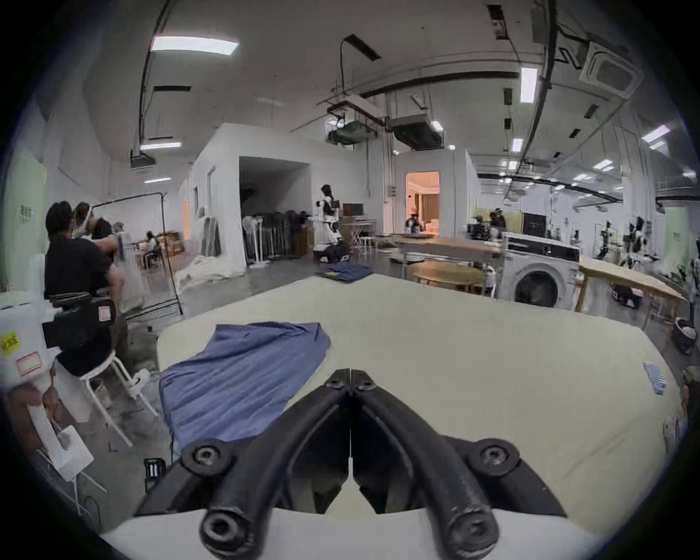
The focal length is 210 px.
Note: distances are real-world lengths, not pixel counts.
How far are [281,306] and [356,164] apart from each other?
6228mm

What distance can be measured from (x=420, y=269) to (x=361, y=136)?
5.14 meters

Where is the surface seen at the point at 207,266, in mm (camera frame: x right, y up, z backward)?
(-2464, 236, -3058)

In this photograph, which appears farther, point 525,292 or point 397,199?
point 397,199

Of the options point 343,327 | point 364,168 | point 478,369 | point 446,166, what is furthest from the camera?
point 364,168

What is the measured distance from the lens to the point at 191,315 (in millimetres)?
1910

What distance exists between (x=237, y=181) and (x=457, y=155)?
5804 mm

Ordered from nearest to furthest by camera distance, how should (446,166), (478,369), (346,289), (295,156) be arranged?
(478,369) → (346,289) → (295,156) → (446,166)

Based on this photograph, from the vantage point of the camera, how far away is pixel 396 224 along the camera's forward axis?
21.313 feet

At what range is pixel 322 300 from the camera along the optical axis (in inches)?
34.03

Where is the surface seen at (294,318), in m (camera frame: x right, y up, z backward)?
(-0.196, -0.134, -0.708)

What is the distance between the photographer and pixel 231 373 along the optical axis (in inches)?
16.41

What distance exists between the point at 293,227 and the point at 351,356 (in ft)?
15.25

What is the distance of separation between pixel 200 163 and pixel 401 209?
19.865 feet

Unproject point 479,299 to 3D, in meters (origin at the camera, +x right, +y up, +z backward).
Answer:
(0.605, -0.088, -0.846)

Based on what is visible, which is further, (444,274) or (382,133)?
(382,133)

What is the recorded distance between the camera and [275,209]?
19.030ft

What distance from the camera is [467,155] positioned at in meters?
4.84

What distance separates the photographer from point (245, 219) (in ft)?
12.35

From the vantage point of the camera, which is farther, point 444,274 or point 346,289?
point 444,274

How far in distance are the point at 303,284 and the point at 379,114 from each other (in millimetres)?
4798

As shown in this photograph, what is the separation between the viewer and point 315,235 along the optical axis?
5108 millimetres

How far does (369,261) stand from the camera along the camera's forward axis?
4168 mm
